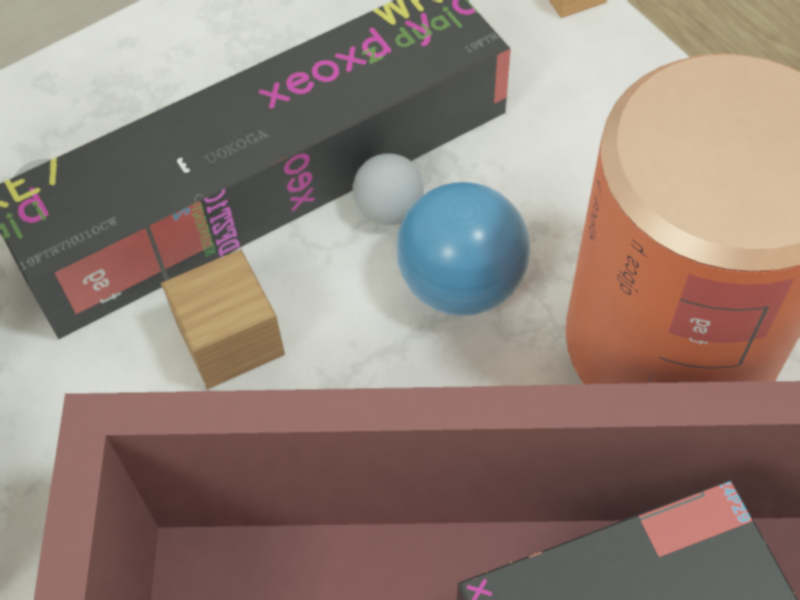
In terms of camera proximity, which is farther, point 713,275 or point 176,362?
point 176,362

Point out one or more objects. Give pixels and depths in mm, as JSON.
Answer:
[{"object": "ball", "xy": [387, 188], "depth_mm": 424}]

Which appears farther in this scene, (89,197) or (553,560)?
(89,197)

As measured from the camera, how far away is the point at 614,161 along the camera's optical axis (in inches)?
12.69

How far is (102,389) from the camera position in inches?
16.24

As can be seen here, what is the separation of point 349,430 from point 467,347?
106 mm

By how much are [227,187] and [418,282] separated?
0.074 meters

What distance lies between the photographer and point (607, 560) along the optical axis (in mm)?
306

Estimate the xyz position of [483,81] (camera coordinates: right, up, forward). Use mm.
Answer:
(31, 81, 444)

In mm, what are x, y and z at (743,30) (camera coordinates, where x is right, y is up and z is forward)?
(464, 364, 1609)

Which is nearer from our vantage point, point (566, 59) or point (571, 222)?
point (571, 222)

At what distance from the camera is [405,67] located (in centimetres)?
43.3

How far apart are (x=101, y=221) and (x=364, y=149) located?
0.322ft

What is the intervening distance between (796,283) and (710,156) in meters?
0.041

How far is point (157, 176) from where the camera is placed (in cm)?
41.1

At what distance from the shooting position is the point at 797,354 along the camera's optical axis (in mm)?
413

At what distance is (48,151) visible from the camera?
0.466 meters

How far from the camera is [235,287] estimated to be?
398 millimetres
